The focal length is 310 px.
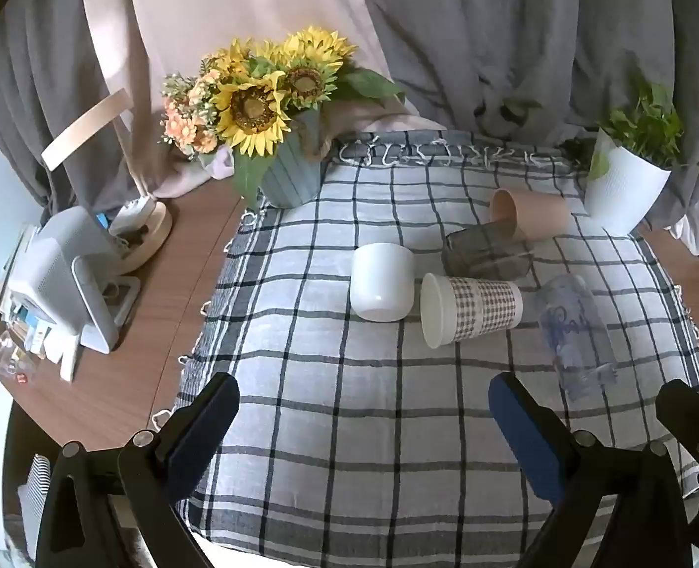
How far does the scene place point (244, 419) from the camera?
27.5 cm

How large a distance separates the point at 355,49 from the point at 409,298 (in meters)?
0.352

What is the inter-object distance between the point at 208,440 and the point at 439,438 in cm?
22.5

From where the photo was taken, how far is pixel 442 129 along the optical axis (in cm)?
49.7

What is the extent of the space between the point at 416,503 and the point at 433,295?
0.626 feet

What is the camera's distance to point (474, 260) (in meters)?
0.298

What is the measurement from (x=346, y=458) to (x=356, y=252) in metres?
0.201

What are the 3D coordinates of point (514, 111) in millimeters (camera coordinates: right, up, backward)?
(287, 308, -416)

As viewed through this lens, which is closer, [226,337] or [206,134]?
[206,134]

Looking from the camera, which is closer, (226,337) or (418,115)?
(226,337)

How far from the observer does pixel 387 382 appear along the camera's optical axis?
283mm

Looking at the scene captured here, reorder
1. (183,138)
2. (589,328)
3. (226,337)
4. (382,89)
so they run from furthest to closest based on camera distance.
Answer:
(382,89), (226,337), (183,138), (589,328)

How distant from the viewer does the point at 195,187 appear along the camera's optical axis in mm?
588

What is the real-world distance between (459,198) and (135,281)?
54.1 cm

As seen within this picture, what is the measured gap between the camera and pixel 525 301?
0.314 meters

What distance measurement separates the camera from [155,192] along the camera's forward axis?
56.9 centimetres

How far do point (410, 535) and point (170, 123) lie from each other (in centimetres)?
48.5

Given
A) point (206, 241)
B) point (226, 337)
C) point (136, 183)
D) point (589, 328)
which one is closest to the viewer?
point (589, 328)

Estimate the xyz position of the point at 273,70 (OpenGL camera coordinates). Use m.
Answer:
(-0.085, 0.231, -0.263)

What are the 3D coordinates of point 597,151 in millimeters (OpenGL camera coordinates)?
(353, 193, -297)

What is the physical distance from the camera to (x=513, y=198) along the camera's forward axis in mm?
323

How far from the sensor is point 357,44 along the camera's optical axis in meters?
0.367
